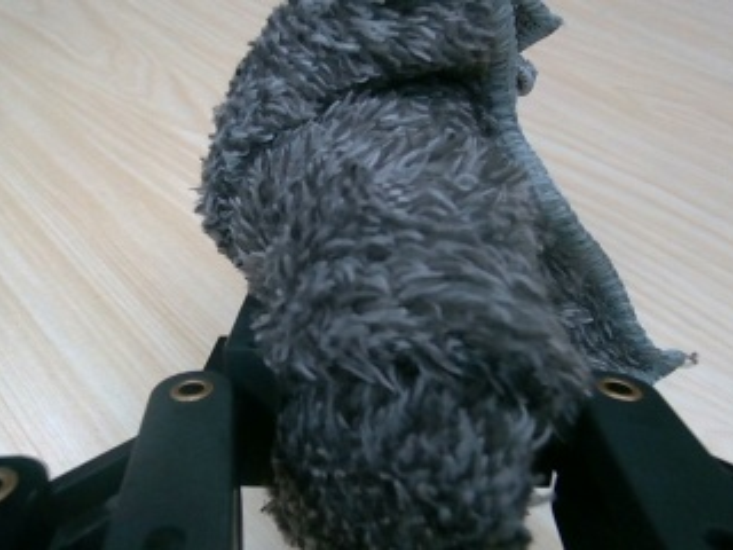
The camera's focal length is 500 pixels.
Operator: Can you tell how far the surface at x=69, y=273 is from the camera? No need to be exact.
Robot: The surface at x=69, y=273 sits about 23 centimetres away.
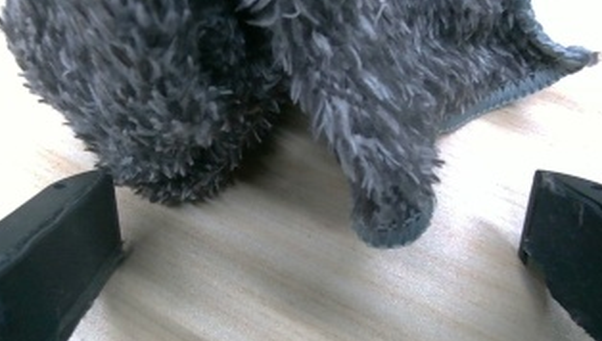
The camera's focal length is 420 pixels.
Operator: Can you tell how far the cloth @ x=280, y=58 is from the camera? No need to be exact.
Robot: The cloth @ x=280, y=58 sits about 6 centimetres away.
